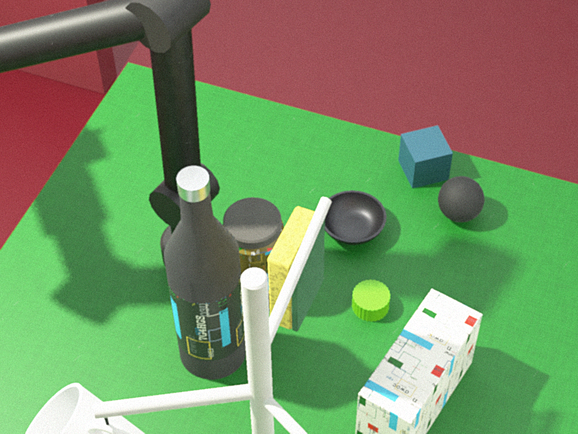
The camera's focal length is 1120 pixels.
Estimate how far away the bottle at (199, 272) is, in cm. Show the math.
Actual size ≈ 7.3 cm
Opposite edges: (167, 276), (240, 269)
Size in pixels = √((240 − 167)² + (276 − 269)²) = 73 px
Depth = focal length × actual size ÷ size in pixels = 1120 × 7.3 ÷ 73 = 112.0 cm
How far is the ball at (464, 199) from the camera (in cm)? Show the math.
Actual size ≈ 5.5 cm
Opposite edges: (438, 199), (484, 199)
Size in pixels = 484 − 438 = 46 px
Depth = focal length × actual size ÷ size in pixels = 1120 × 5.5 ÷ 46 = 133.9 cm
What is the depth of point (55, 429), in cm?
111.2
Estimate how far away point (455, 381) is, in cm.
122.8
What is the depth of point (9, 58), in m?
1.06
